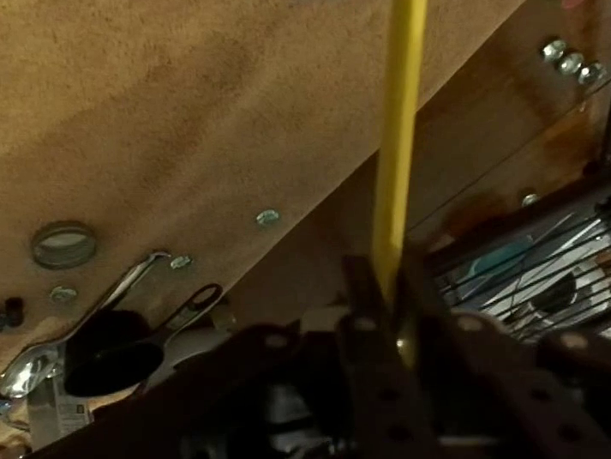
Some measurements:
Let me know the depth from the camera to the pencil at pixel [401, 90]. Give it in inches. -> 5.4 in
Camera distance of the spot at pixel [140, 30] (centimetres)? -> 31.8 cm
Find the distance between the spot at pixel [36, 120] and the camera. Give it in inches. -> 13.3 in
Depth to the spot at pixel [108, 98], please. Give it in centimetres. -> 34.4 cm
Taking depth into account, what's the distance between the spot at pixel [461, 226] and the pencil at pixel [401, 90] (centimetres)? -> 54.4 cm
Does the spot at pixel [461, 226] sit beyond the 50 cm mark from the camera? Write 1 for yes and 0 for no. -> 1
